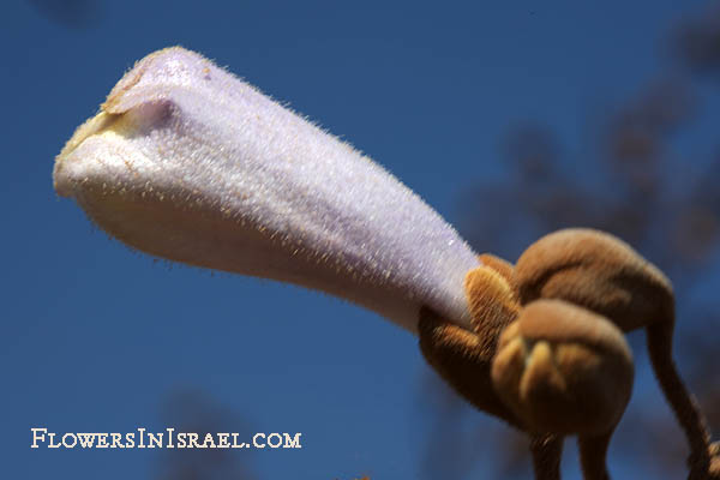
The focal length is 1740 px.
Calculate the distance from the flower tube located at column 258, row 191 to the stem located at column 679, row 397. (in cm) Just the number.

4.4

Find the true width of the flower bud located at column 564, row 370. (in cm) Just the number.

1.1

What gripper opening do I need for the flower tube located at column 258, row 191 (cm)? Just the number.

1.6

What's the end-to-end length of the stem located at column 679, row 397 (cm)? Just the number.

1.4

